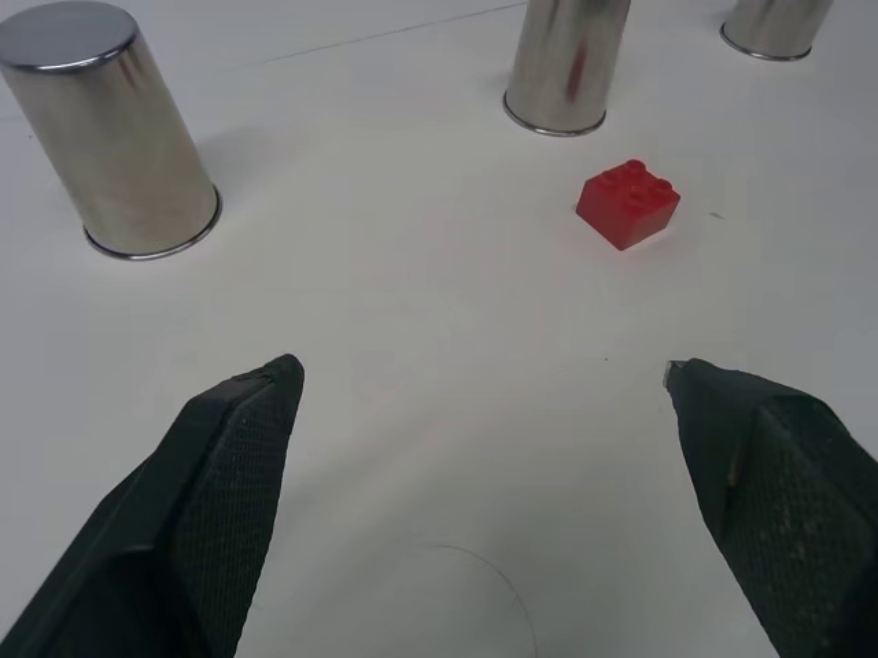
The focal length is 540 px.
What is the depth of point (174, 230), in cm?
23.6
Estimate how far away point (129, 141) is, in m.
0.204
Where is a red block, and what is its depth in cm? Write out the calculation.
Pixel: (626, 204)
Edge pixels: (598, 177), (660, 229)
Apparent span = √((660 - 598)² + (229 - 177)²) = 81 px
Physical span ≈ 3.8 cm
Depth = focal length × physical span / apparent span = 540 × 3.8 / 81 = 25.3 cm
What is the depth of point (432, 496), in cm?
17.5
